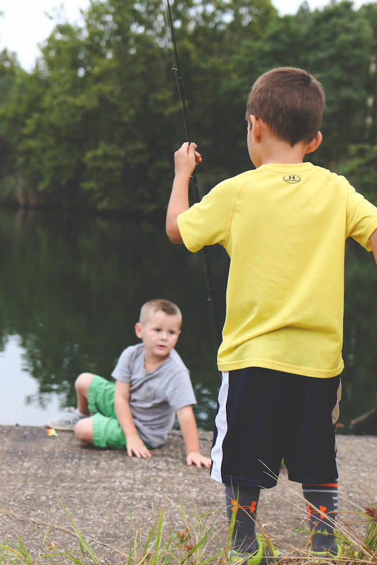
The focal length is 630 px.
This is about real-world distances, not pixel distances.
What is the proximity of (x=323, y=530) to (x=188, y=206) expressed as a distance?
120cm

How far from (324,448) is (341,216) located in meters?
0.77

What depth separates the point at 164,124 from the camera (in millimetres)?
36781

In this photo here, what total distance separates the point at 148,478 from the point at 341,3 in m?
30.1

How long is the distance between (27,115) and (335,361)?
155ft

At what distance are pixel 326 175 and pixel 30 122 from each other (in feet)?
138

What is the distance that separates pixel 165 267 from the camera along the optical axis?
1672 centimetres

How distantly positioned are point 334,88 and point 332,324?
96.3 ft

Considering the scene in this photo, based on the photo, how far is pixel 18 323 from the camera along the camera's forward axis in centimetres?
927

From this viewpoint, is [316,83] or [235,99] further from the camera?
[235,99]

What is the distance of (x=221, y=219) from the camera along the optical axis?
2055mm

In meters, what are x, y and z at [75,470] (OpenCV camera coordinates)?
(-0.60, 0.99, 3.31)

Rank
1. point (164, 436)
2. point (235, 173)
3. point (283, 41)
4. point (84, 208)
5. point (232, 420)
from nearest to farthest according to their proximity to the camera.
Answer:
point (232, 420), point (164, 436), point (283, 41), point (235, 173), point (84, 208)

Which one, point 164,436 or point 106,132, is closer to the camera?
point 164,436

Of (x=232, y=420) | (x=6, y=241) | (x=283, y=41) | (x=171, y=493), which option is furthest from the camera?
(x=283, y=41)

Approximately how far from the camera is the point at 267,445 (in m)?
2.06

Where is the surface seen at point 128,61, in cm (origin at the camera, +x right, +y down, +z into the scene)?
(-340, -1253, 3569)

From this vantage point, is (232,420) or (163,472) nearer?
(232,420)

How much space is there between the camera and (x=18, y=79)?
4791 cm

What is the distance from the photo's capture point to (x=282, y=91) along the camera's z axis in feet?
6.59

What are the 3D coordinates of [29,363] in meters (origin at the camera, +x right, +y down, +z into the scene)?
(-1.82, 0.92, 7.21)

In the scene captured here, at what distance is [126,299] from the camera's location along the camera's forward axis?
459 inches

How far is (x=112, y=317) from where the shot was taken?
9.99 m
